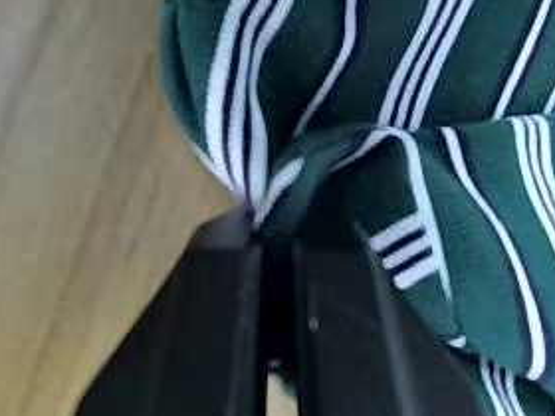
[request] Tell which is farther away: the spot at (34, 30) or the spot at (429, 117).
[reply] spot at (429, 117)
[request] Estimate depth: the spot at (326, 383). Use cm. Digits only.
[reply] 6.4
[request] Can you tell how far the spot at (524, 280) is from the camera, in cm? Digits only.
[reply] 12.9
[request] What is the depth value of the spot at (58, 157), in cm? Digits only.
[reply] 11.3
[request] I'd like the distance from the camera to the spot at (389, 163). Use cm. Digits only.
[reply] 11.5
